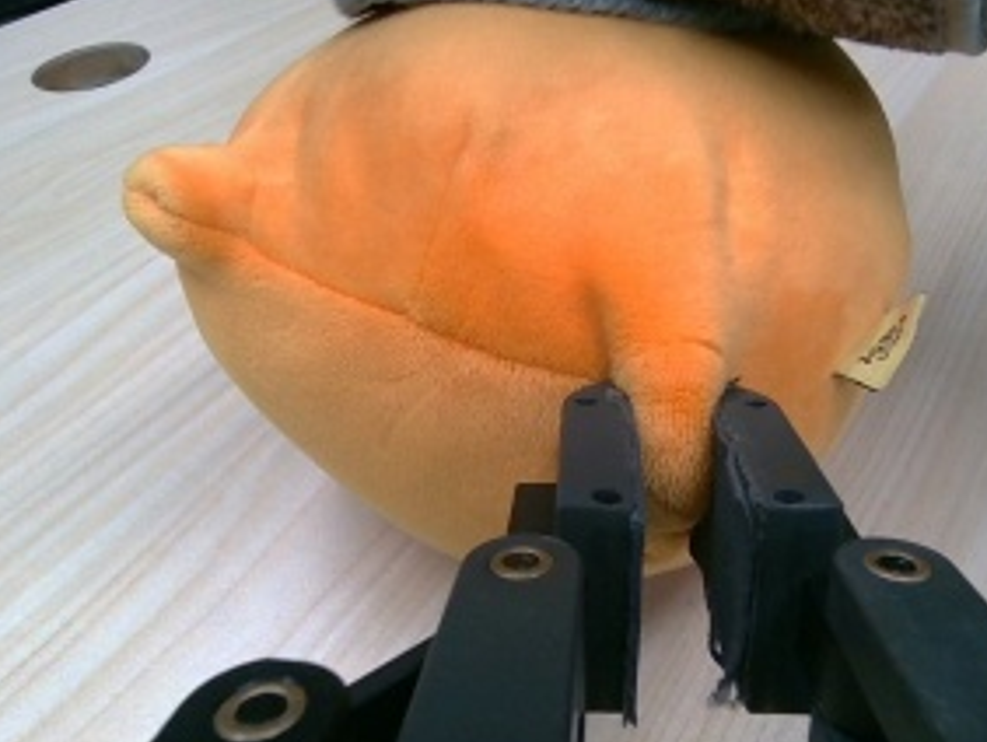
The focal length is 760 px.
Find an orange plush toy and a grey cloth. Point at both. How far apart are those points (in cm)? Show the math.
Orange plush toy: at (530, 204), depth ≈ 11.4 cm
Grey cloth: at (957, 29), depth ≈ 12.5 cm
Gap in the image plane ≈ 7.7 cm
Depth gap = 12.5 - 11.4 = 1.1 cm
Distance = √(gap in the image plane² + depth gap²) = √(7.7² + 1.1²) = 7.8 cm
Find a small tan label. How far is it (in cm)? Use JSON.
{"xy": [869, 365], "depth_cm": 12.8}
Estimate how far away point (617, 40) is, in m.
0.125
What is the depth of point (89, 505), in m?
0.180
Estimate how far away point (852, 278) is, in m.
0.119
